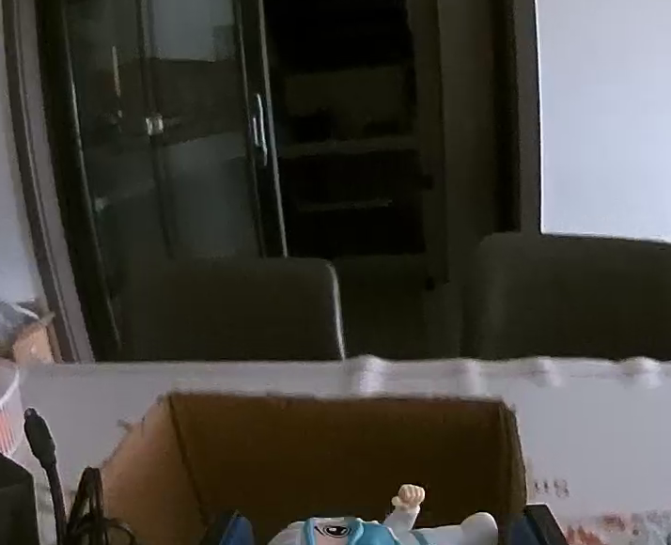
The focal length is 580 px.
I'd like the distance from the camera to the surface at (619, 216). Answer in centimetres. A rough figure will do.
139 cm
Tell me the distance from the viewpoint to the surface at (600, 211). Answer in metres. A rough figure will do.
1.40 m
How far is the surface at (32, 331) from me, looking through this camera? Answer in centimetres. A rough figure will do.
173 cm
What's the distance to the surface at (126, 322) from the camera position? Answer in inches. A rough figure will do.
34 in
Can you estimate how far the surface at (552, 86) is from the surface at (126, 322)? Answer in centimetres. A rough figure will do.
111 cm
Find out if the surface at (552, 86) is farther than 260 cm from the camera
No
